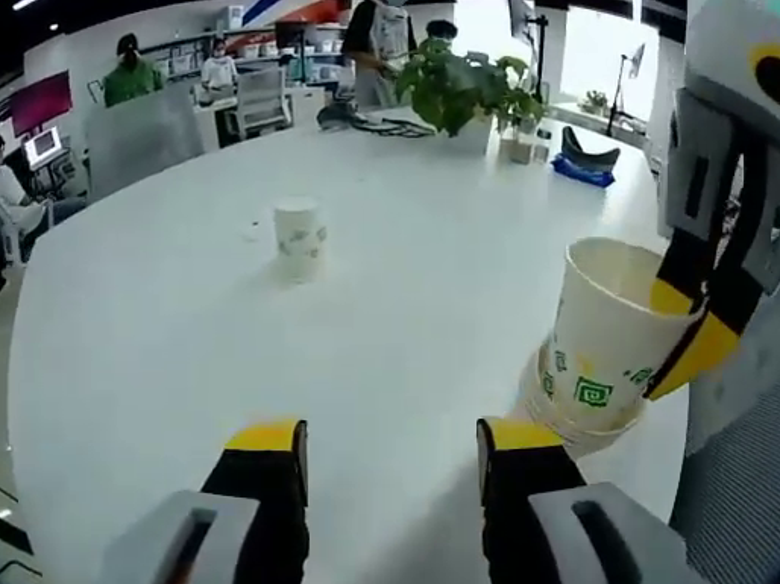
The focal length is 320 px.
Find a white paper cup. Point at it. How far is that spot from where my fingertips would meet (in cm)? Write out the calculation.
Where the fingertips would meet: pixel (384, 394), depth ≈ 12.4 cm
White paper cup: pixel (299, 228), depth ≈ 32.4 cm
Forward = object depth - fingertip depth = 32.4 - 12.4 = 20.0 cm
Right of the fingertips ≈ -9.2 cm
Down from the fingertips ≈ -9.5 cm
Distance = sqrt(forward^2 + right^2 + down^2) = sqrt(20.0^2 + (-9.2)^2 + (-9.5)^2) = 24.0 cm
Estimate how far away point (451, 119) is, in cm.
71.7
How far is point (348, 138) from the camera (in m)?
0.881
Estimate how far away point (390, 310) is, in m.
0.323
